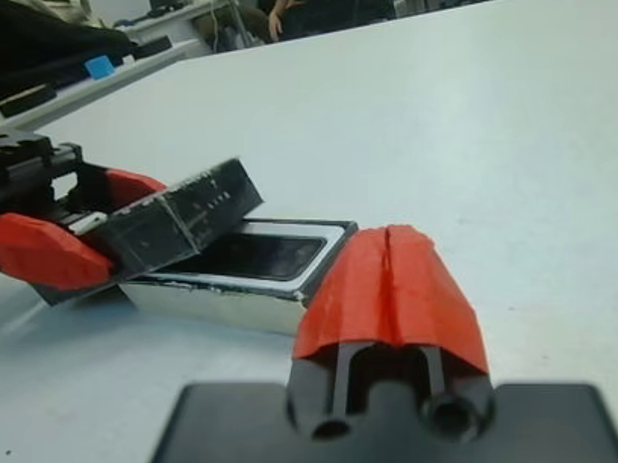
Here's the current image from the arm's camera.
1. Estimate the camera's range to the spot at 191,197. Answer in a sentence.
It's about 0.203 metres away.
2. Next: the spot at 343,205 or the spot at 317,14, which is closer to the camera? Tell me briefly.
Closer: the spot at 343,205
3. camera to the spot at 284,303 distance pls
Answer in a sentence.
The camera is 0.168 metres from the spot at 284,303.
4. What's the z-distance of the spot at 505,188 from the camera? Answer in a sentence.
I'd say 0.221 metres.
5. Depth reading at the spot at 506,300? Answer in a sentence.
I'd say 0.153 metres.
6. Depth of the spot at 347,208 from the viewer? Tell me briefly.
Roughly 0.256 metres from the viewpoint.
